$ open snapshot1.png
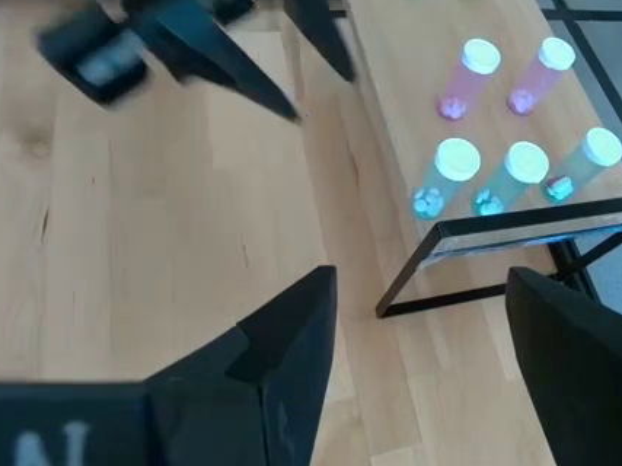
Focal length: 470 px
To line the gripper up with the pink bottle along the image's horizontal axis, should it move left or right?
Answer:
right
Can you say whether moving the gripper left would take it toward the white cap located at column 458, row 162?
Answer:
no
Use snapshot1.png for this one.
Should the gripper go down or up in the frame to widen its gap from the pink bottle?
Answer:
down
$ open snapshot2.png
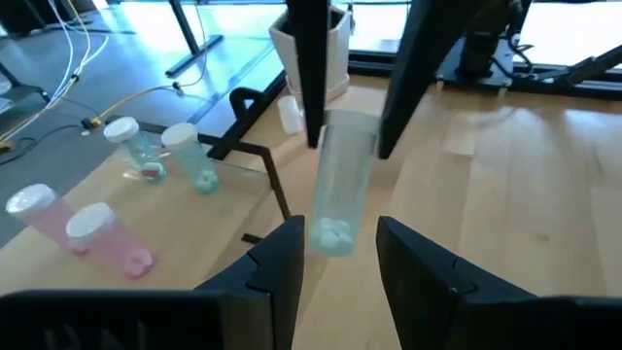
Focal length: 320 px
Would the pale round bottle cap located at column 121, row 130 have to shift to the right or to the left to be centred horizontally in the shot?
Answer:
right
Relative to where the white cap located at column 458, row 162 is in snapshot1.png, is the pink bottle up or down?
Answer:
up
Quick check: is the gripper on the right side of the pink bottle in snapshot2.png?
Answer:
yes
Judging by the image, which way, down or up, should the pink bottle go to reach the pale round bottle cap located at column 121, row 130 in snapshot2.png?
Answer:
up
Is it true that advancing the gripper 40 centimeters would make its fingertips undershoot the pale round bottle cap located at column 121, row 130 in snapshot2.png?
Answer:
no
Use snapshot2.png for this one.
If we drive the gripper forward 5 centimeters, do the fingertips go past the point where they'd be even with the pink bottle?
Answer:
no
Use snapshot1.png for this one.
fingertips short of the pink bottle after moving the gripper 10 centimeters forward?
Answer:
yes
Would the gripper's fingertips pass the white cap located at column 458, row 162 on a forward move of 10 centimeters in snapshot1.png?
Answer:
no
